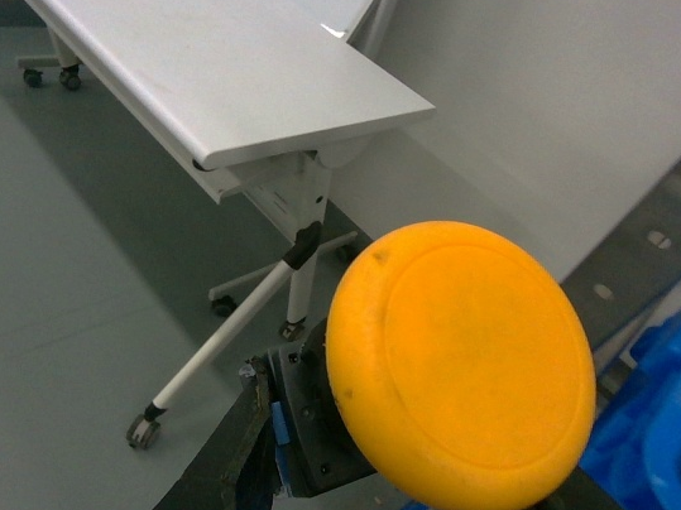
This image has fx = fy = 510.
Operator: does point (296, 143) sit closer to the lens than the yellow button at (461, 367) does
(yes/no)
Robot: No.
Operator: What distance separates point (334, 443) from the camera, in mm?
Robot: The camera is 86 millimetres from point (334, 443).
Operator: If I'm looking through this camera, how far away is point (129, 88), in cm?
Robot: About 64.9 centimetres from the camera.
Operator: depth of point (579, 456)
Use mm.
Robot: Roughly 64 millimetres.
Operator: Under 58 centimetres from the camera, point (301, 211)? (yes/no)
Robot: No.
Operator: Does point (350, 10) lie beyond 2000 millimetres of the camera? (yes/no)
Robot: No.
